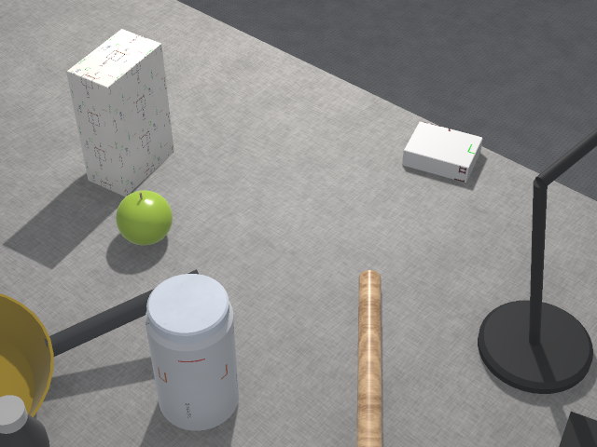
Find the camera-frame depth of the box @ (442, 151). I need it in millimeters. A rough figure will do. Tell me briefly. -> That's 1259 mm.
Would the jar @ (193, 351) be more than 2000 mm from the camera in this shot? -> no
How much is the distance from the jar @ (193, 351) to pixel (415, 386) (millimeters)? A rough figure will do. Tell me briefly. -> Close to 261 mm.
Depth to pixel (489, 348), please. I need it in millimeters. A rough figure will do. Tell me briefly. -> 1045 mm or so.
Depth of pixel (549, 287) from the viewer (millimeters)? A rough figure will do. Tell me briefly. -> I'd estimate 1130 mm.
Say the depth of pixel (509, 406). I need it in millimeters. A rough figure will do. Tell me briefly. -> Its depth is about 1014 mm.
